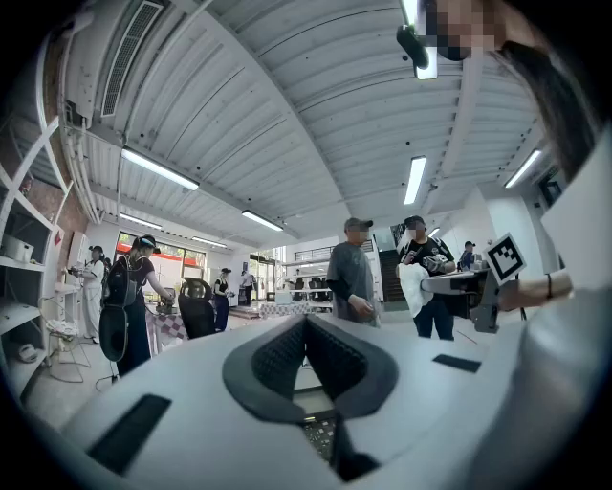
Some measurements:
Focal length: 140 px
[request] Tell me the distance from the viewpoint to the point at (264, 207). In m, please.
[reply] 3.192 meters, roughly.
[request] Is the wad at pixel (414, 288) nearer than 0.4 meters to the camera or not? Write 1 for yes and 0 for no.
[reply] 1
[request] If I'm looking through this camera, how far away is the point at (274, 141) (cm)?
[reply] Approximately 165.8 centimeters.
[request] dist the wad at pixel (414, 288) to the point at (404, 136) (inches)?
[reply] I get 91.7 inches.
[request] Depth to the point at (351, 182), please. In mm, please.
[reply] Looks like 2499 millimeters.
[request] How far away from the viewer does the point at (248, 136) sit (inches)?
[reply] It's roughly 60.3 inches from the lens.
